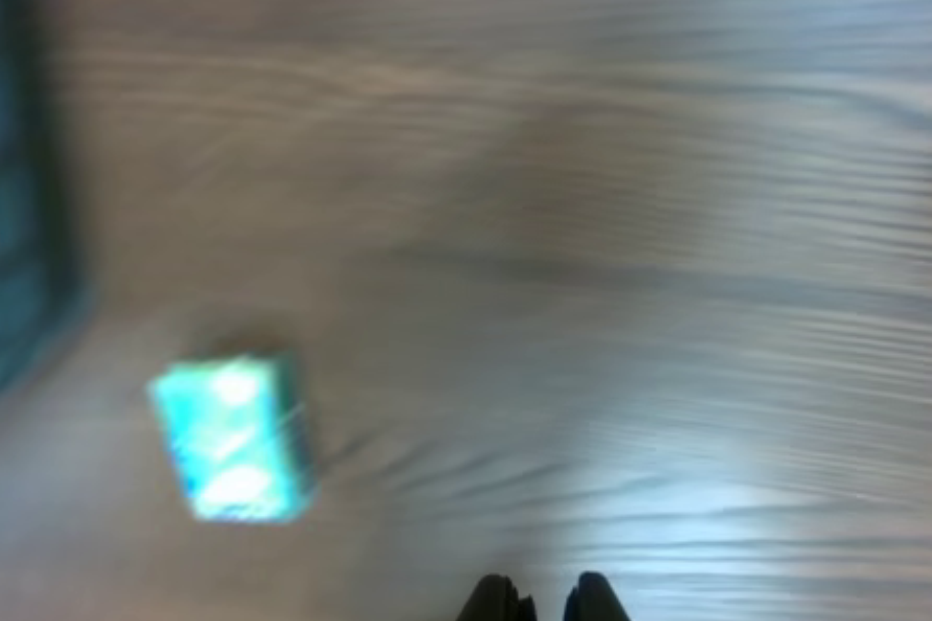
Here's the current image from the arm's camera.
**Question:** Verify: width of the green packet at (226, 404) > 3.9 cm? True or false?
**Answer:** True

